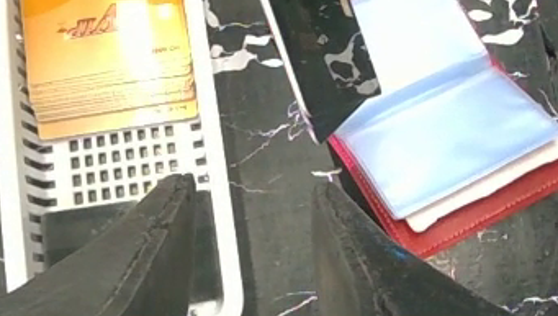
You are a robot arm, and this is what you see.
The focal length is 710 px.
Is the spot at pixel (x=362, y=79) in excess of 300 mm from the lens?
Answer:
no
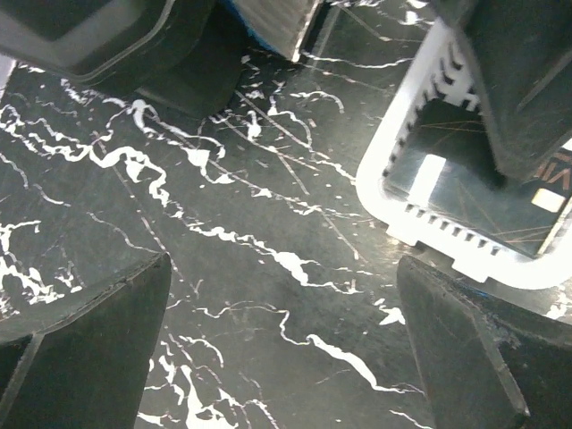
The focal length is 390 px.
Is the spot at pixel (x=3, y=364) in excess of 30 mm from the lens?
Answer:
yes
